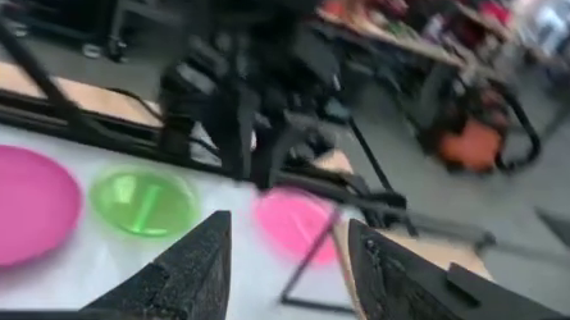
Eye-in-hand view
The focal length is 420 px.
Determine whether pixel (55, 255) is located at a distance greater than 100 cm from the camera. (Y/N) N
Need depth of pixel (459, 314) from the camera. approximately 6 cm
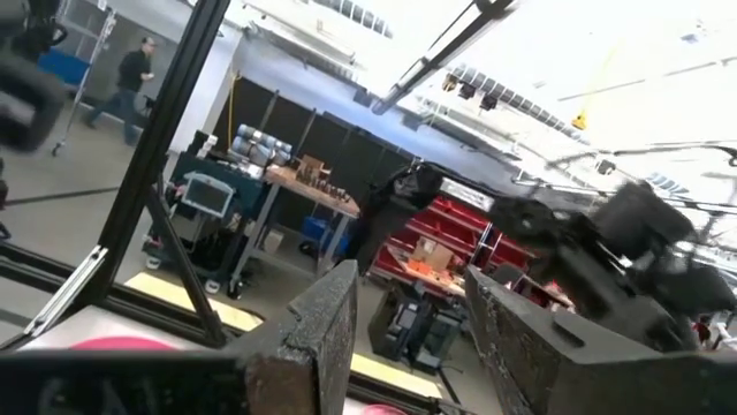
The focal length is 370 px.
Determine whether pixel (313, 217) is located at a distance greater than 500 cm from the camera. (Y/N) N
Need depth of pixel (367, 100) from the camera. approximately 477 cm
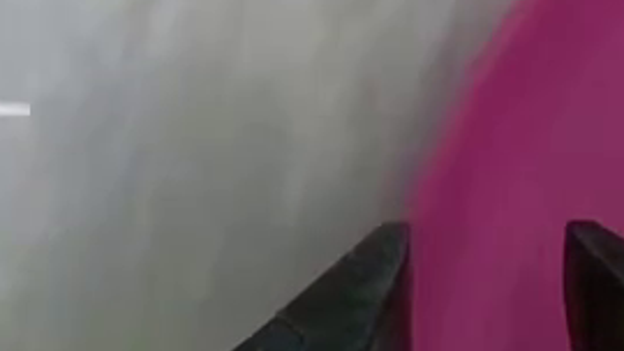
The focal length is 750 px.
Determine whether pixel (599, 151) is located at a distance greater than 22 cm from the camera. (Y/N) N
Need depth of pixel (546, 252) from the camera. approximately 12 cm
